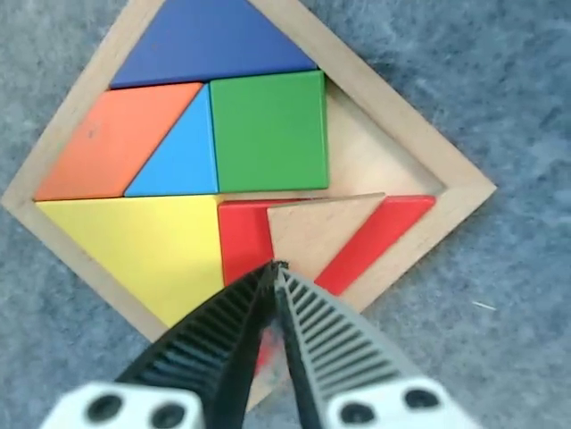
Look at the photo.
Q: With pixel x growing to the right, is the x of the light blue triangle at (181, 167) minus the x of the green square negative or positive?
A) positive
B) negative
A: B)
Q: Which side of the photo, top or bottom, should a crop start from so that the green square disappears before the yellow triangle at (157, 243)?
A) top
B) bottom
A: A)
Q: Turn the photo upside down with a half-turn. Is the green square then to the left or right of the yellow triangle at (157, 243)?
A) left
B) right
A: A)
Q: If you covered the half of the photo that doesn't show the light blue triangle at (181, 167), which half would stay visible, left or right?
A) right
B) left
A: B)
